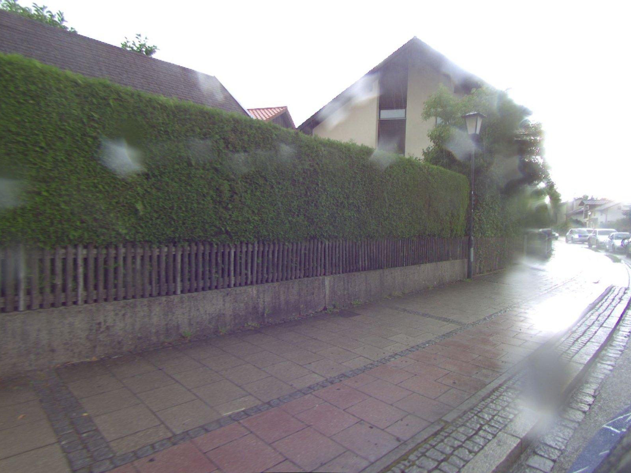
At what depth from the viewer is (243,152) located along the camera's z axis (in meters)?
4.93

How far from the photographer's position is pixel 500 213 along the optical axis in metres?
12.2

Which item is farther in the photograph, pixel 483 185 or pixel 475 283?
pixel 483 185

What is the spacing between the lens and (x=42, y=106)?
3.34m

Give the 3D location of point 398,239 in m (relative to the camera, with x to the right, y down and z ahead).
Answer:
(1.63, 0.05, 7.78)

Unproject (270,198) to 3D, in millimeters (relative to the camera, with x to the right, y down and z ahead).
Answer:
(-607, -488, 5216)

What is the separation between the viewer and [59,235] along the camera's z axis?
3451 mm

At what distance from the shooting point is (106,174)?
370cm

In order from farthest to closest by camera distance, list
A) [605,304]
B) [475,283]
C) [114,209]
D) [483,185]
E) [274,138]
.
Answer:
[483,185], [475,283], [605,304], [274,138], [114,209]

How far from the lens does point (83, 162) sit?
11.6ft

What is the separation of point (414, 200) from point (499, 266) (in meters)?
5.95

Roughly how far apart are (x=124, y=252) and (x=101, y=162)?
2.87 ft

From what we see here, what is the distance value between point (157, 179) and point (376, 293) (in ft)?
14.3

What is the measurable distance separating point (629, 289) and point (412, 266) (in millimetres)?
5732

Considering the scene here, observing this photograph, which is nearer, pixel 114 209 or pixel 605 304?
pixel 114 209

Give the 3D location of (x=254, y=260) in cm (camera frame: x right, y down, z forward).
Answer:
(-81, 31, 514)

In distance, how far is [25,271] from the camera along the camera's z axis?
131 inches

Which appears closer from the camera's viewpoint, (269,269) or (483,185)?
(269,269)

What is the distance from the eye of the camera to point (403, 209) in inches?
303

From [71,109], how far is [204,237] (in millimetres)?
1793

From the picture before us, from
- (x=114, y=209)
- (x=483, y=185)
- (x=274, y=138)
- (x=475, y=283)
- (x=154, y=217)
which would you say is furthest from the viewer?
(x=483, y=185)

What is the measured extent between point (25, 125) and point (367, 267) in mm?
5247

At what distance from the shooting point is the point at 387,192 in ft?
23.9
